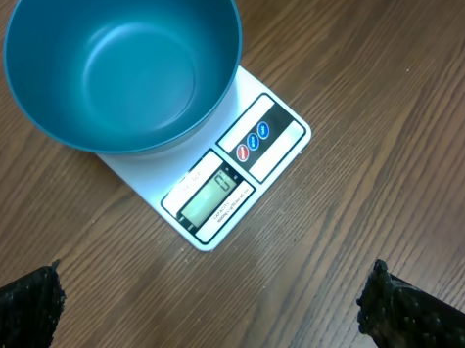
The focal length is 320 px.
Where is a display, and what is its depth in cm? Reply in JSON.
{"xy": [219, 186], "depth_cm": 28.3}
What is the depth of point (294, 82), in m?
0.32
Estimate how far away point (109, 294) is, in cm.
28.3
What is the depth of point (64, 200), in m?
0.30
